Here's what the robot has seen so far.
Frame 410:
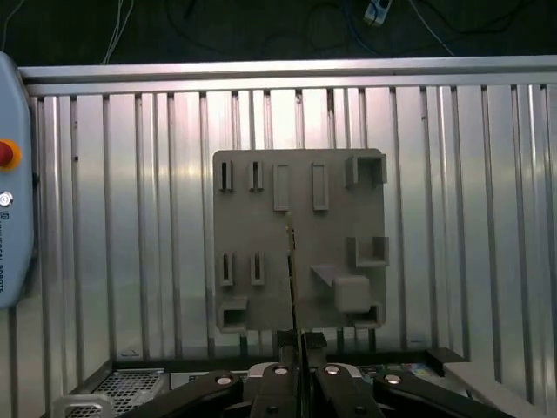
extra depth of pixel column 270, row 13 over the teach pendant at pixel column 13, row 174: 88.5 centimeters
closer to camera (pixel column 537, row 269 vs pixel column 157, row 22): pixel column 537, row 269
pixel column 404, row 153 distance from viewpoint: 43.3 centimeters
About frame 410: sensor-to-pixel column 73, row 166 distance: 42.4 centimeters
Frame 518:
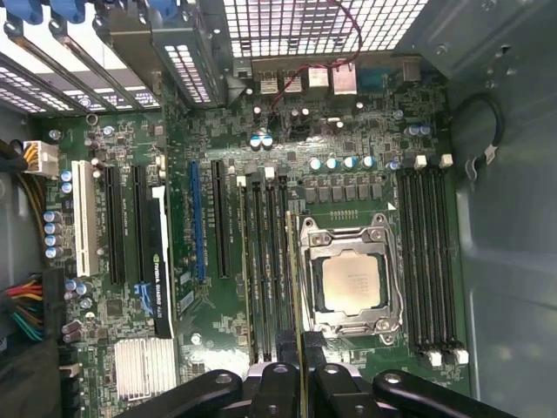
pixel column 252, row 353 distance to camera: 26.2 centimeters
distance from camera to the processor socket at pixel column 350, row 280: 26.2 centimeters
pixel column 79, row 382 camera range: 26.0 centimeters
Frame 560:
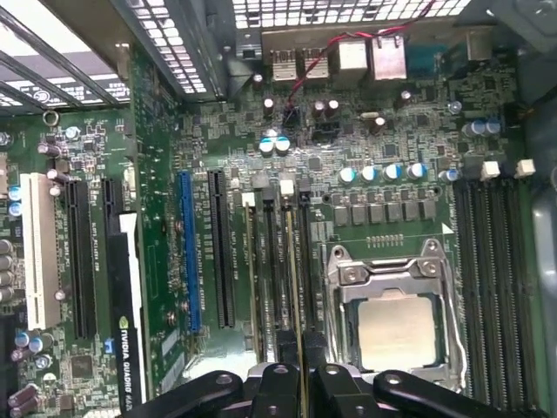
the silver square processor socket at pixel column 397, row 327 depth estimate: 19.5 centimeters
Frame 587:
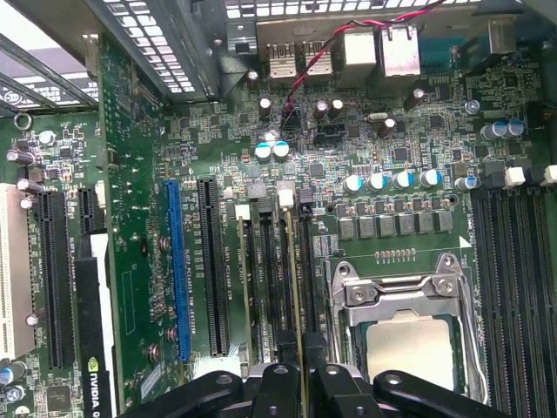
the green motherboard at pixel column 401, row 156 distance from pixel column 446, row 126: 3.1 centimeters
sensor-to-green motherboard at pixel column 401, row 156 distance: 18.4 centimeters
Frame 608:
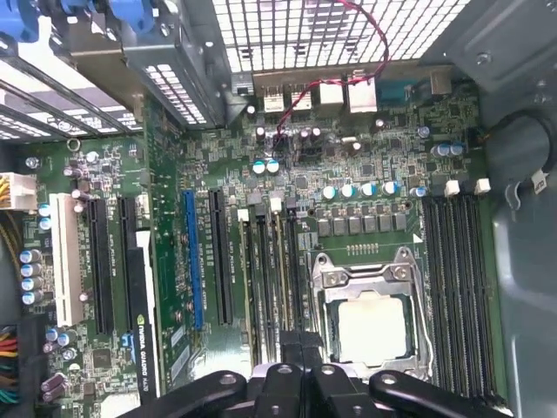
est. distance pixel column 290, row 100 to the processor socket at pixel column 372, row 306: 14.5 centimeters
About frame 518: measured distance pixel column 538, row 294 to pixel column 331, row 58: 19.9 centimeters
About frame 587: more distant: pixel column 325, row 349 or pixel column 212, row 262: pixel column 212, row 262
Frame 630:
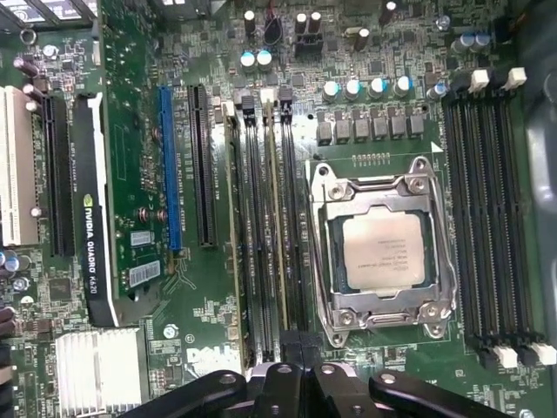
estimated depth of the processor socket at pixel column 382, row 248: 18.8 centimeters
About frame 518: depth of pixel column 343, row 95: 24.9 centimeters
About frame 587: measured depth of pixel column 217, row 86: 18.0 centimeters
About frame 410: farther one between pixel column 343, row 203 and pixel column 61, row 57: pixel column 61, row 57
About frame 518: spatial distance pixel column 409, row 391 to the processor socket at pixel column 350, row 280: 16.8 centimeters
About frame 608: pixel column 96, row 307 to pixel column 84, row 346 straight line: 3.2 centimeters
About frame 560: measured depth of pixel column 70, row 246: 19.5 centimeters
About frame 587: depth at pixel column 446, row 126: 18.6 centimeters
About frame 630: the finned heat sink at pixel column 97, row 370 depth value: 18.2 centimeters
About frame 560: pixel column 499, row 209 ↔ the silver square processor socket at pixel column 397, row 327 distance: 9.3 centimeters
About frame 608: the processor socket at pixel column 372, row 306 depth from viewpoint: 22.6 centimeters
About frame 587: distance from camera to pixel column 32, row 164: 18.2 centimeters
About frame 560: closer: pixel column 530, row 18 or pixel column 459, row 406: pixel column 459, row 406
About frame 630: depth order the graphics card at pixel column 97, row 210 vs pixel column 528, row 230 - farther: pixel column 528, row 230
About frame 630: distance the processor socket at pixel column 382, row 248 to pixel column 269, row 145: 8.4 centimeters
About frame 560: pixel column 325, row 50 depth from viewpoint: 18.7 centimeters
